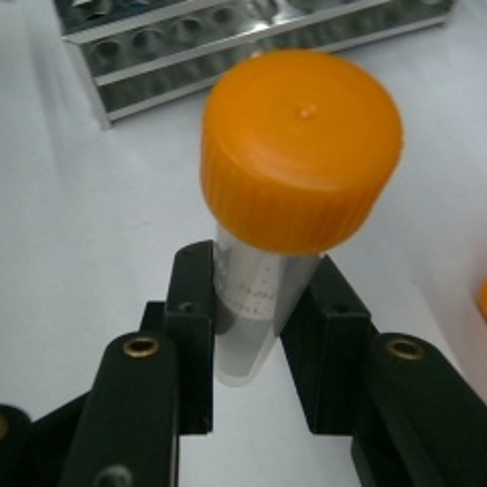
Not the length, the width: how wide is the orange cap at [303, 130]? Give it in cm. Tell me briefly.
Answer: Probably around 2.1cm.
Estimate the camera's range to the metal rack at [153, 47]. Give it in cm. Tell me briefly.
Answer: Close to 24.4cm.
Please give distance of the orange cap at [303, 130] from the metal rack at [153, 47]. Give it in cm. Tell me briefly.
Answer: Around 22.3cm, point to point.
